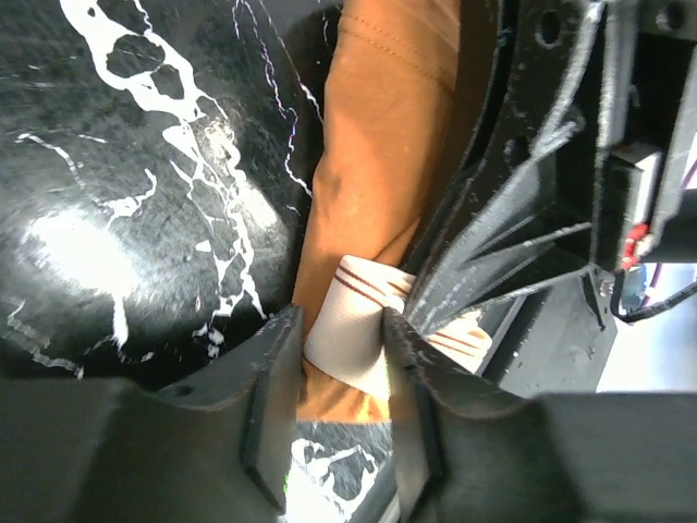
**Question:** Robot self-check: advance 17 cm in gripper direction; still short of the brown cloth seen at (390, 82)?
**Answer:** No.

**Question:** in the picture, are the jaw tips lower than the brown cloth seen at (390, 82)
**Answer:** Yes.

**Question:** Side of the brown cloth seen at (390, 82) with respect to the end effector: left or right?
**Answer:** right

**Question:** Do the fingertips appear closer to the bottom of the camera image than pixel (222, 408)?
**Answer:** No.

